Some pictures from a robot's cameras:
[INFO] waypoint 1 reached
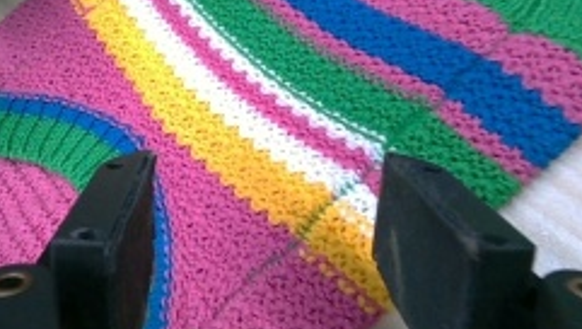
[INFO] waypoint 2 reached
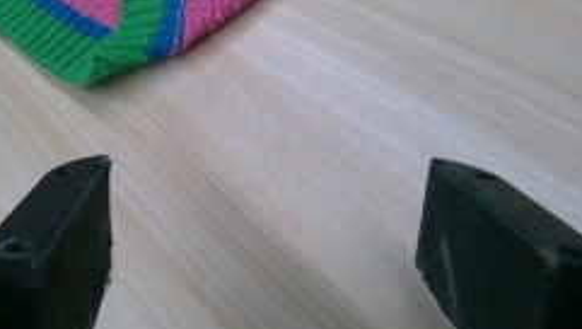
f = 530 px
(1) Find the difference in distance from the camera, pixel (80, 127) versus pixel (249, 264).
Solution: Something like 2.6 cm.
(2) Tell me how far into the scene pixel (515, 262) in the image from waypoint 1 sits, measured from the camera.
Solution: About 7.2 cm from the camera.
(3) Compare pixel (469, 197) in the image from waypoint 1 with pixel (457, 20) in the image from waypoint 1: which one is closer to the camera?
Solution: pixel (469, 197) in the image from waypoint 1
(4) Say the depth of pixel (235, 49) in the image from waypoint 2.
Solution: About 15.7 cm from the camera.
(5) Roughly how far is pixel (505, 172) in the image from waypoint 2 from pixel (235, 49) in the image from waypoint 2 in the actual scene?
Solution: ~8.0 cm
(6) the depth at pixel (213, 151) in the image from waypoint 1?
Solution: Maybe 14.9 cm.
